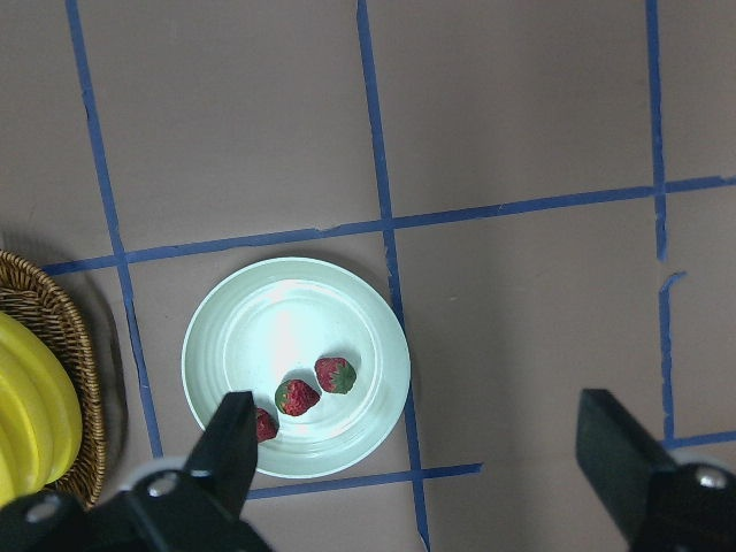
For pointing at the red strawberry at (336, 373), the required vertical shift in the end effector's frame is down.
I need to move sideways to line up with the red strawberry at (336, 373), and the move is 53 mm left.
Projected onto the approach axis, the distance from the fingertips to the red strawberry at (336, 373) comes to 281 mm.
